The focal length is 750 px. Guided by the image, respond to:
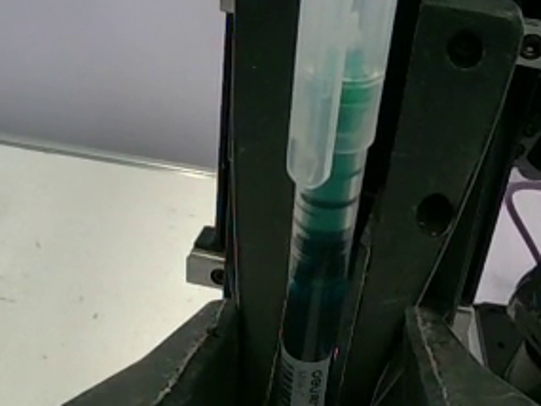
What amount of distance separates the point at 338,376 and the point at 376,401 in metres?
0.010

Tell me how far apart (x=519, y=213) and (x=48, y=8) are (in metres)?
0.504

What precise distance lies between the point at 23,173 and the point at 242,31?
0.598 metres

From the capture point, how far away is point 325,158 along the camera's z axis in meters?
0.103

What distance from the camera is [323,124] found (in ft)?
0.329

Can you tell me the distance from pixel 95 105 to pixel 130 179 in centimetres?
9.4

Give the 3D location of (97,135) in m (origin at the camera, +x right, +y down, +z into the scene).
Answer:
(-0.174, -0.068, 0.790)

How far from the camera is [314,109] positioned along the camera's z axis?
9.9cm

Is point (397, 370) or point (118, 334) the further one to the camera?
point (118, 334)

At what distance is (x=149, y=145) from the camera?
2.597ft

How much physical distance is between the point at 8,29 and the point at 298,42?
687mm

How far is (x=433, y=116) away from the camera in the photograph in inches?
5.72

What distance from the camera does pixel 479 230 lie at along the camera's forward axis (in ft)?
0.590

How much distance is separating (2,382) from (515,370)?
0.371 meters

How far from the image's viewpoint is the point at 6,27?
2.372ft

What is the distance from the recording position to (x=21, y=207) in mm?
673

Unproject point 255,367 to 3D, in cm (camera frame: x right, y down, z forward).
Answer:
(-0.3, 3.2, 14.6)

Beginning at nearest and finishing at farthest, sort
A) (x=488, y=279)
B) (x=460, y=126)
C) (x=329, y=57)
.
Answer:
(x=329, y=57) < (x=460, y=126) < (x=488, y=279)

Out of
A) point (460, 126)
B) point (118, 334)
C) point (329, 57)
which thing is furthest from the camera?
point (118, 334)

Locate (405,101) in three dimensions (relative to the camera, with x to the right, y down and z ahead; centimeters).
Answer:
(2.7, -2.0, 14.6)

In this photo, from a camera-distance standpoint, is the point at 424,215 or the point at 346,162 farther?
the point at 424,215

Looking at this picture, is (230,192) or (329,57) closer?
(329,57)

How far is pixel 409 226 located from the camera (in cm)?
14.7
